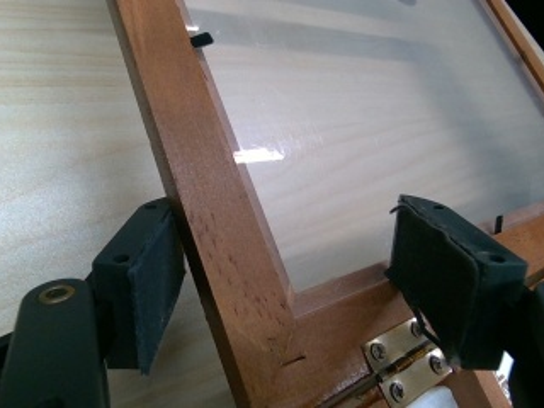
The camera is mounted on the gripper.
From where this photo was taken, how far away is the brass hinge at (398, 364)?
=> Around 0.080 m.
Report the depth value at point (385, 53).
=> Somewhere near 0.265 m.
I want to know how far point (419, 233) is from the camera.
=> That's 0.085 m.
